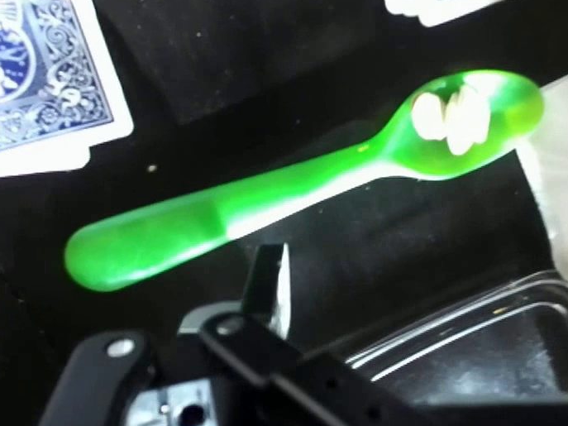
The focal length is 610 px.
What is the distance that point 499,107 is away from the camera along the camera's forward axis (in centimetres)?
18.9

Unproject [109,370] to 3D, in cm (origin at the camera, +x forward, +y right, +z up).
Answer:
(10.4, -2.8, -2.6)

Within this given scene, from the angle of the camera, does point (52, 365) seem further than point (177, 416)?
Yes

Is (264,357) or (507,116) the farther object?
(507,116)

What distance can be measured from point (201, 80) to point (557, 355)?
0.170 meters

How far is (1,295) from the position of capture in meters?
0.200

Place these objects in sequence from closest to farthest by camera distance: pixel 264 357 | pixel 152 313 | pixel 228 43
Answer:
1. pixel 264 357
2. pixel 228 43
3. pixel 152 313

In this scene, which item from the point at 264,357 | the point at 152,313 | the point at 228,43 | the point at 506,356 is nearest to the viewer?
the point at 264,357

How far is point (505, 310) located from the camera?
0.733 feet

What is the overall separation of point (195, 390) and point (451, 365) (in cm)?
13.9

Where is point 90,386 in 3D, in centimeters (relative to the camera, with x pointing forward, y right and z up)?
(10.1, -3.0, -2.8)

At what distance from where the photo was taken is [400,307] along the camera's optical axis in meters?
0.219

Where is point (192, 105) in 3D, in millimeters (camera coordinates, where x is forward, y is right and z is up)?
(190, -28, 33)

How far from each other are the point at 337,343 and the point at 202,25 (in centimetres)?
11.8

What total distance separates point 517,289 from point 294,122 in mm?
106

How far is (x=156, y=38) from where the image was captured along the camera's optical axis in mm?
183

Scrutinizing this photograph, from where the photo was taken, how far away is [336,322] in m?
0.218

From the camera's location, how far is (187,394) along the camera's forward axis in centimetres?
11.5

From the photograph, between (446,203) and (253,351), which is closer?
(253,351)

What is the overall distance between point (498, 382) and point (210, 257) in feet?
0.401

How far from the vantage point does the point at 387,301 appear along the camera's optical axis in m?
0.218

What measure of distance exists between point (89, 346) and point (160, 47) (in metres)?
0.103

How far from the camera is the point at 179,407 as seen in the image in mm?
116
